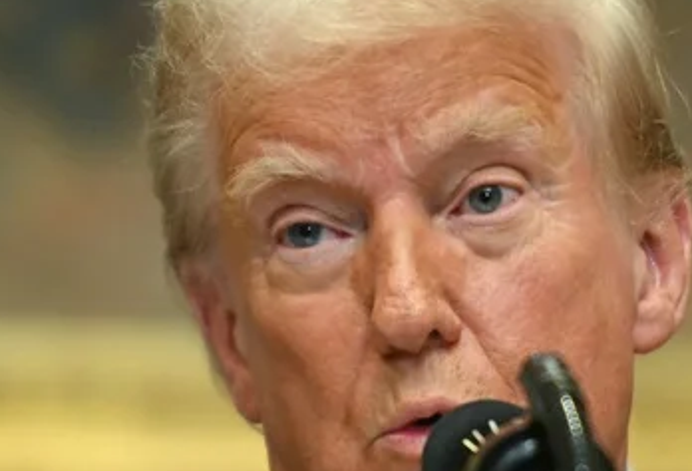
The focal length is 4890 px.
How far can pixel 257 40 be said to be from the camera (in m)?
6.00

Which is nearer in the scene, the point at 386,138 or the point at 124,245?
the point at 386,138

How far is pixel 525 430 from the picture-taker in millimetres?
4394

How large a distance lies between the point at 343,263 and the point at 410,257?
169mm

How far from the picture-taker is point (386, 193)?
5.79 meters

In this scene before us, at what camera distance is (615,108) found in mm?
6180

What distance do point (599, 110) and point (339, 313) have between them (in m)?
0.54

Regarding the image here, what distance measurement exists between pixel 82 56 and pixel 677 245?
3.75 m

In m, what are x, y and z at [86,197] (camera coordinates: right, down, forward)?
(-0.53, -0.08, 9.98)

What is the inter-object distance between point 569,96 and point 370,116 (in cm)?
37

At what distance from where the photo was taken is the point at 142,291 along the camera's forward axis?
32.5ft

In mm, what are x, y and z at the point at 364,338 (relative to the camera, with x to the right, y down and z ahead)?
(22, 121, 5714)

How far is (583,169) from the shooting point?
19.8 ft

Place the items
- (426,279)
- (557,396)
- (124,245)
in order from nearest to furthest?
(557,396), (426,279), (124,245)

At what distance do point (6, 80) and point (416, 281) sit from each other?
442cm

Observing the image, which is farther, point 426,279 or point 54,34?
point 54,34

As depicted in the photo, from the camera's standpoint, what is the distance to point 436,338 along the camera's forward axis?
562cm

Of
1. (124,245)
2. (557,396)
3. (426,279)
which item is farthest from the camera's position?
(124,245)

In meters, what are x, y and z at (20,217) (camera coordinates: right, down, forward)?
(-0.66, -0.04, 9.89)

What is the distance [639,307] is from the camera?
629 cm

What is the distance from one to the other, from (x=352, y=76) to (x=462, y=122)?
0.15 m

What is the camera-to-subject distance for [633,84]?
6235 mm

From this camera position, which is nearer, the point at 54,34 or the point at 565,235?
the point at 565,235
